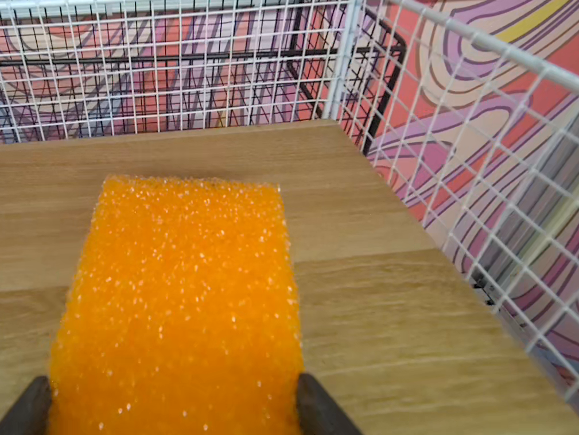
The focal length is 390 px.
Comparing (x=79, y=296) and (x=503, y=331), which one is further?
(x=503, y=331)

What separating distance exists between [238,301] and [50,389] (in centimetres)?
5.3

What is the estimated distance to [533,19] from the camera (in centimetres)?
50.5

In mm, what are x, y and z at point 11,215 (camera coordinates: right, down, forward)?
(-119, 1, 142)

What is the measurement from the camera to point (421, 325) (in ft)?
0.49

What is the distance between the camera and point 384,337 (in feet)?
0.47

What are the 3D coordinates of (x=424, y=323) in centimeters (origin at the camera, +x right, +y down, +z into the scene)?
(4.1, 3.2, 15.1)

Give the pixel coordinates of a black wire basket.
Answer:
(97, 92)

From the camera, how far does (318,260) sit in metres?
0.16

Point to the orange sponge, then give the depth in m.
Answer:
(178, 287), 0.112 m

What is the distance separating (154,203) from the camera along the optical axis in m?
0.13

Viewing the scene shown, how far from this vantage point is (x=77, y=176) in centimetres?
16.7

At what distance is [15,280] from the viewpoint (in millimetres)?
122

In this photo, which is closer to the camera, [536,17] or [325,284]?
[325,284]

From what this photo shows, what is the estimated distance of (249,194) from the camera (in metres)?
0.14

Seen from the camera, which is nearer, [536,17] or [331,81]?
[331,81]

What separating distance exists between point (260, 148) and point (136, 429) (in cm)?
14.8

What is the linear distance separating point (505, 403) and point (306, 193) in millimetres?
92

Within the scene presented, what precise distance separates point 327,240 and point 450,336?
4.8cm
